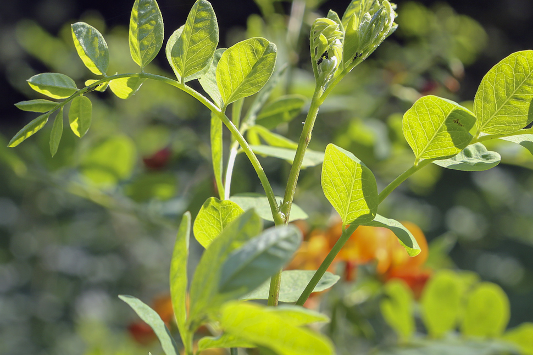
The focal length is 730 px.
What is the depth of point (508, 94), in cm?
26.5
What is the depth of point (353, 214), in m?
0.262
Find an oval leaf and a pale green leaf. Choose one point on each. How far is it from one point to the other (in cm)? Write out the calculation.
Oval leaf: at (512, 93), depth ≈ 26.5 cm
Pale green leaf: at (180, 276), depth ≈ 23.1 cm
Gap in the image plane ≈ 12.7 cm
Depth gap = 26.5 − 23.1 = 3.4 cm
Distance = √(gap in the image plane² + depth gap²) = √(12.7² + 3.4²) = 13.1 cm
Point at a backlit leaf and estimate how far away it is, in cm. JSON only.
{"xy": [293, 285], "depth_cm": 28.4}
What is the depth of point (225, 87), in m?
0.265
